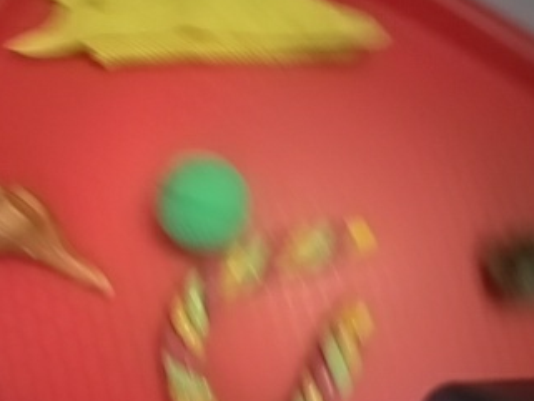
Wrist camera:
Measured horizontally, which side edge of the photo is a shorter distance from the red tray at pixel x=463, y=135: right or left?
Answer:
right
Suppose the robot wants the red tray at pixel x=463, y=135 to leave its view as fast as possible. Should it rotate the camera left or right?
Answer:
left
